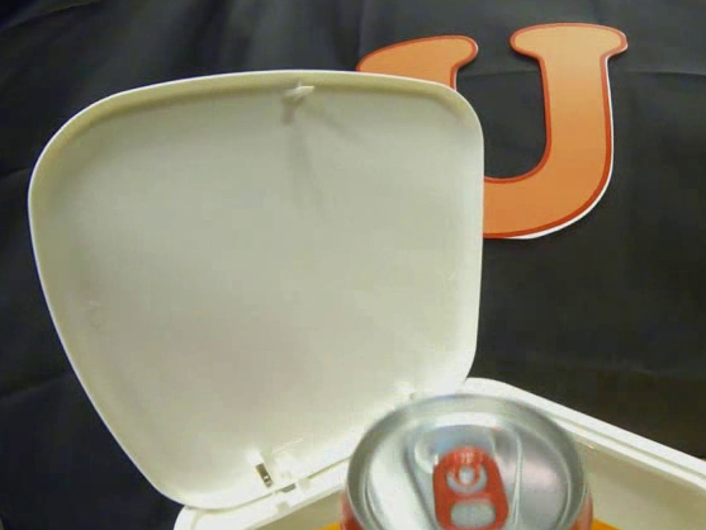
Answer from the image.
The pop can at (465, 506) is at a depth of 7 centimeters.
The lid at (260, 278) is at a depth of 15 centimeters.
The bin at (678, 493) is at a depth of 10 centimeters.
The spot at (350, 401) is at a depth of 18 centimeters.
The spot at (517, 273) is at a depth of 39 centimeters.
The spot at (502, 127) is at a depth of 38 centimeters.
